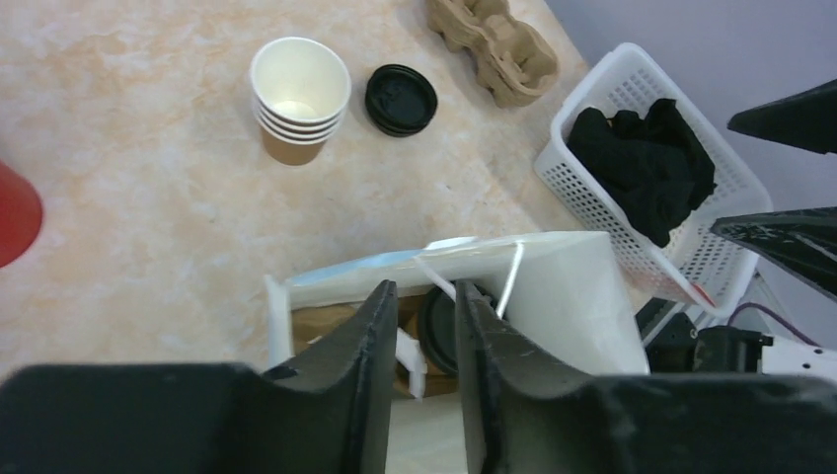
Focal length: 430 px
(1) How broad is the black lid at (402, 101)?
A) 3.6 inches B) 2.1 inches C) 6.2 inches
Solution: A
